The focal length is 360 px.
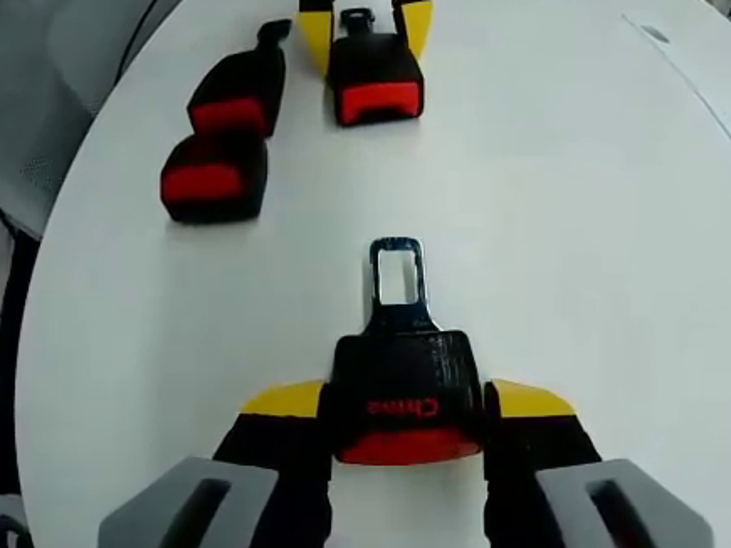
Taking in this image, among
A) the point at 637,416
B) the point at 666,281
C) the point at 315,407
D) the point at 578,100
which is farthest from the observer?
the point at 578,100

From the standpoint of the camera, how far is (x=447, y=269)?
0.153 metres

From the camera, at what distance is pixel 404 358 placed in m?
0.118

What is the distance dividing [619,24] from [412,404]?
0.468 m

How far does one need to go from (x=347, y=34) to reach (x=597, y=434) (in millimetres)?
306

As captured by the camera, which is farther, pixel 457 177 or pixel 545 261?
pixel 457 177

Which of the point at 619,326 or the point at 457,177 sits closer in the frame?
the point at 619,326

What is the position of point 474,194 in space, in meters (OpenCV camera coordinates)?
(0.055, -0.040, 0.170)

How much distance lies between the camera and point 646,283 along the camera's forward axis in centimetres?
14.2

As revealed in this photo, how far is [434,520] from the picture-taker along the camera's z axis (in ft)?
0.360

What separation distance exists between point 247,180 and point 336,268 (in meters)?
0.056

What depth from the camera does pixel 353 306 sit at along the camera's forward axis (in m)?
0.149

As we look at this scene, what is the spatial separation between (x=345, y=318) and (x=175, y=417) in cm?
8.9

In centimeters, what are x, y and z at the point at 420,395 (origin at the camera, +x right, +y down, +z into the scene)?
(1.7, 3.9, 10.7)

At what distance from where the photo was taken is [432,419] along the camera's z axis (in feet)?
0.334

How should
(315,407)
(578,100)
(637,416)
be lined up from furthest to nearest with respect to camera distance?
(578,100)
(637,416)
(315,407)

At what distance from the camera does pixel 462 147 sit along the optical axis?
0.603ft

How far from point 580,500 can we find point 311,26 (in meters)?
0.243

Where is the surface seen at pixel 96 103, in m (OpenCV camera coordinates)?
(-0.315, -0.181, 0.286)

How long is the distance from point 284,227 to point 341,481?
115 millimetres

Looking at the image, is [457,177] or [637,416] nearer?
[637,416]

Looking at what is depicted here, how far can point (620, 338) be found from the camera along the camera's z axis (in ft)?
0.435

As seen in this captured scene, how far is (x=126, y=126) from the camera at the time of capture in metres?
0.216
